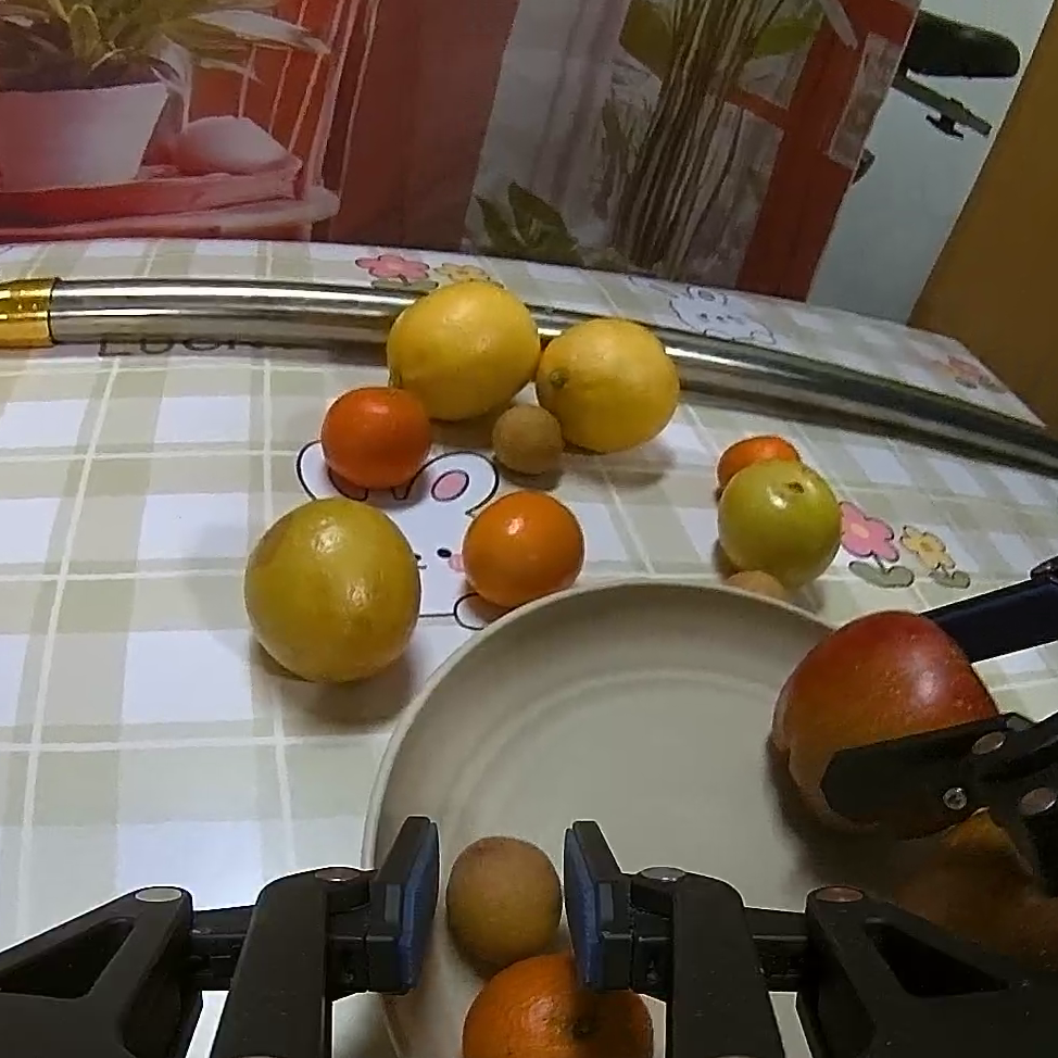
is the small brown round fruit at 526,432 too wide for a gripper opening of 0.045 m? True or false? false
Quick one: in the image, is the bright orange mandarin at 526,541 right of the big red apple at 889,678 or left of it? left
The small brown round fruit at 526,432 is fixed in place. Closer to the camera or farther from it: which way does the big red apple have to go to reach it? farther
